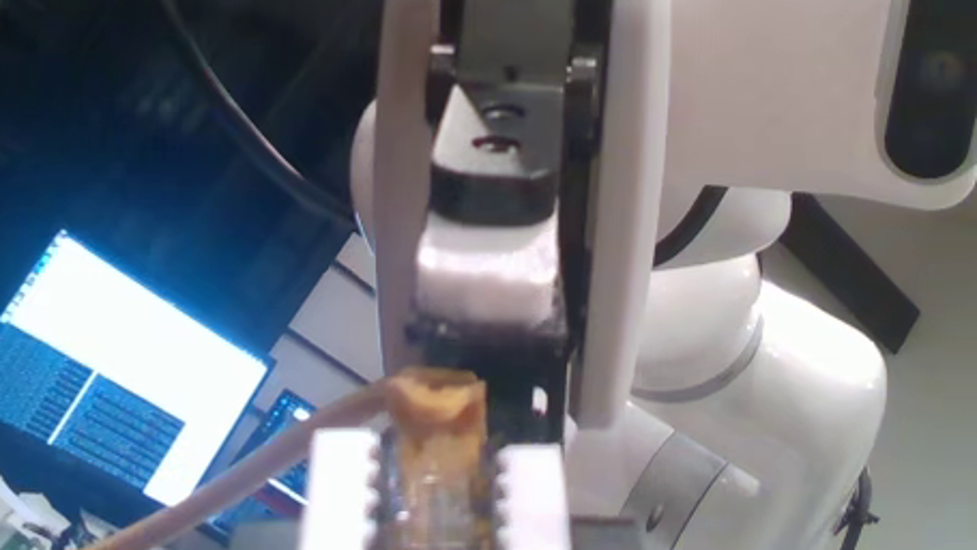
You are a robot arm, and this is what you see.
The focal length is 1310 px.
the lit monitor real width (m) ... 0.29
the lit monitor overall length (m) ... 0.42
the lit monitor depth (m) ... 2.17
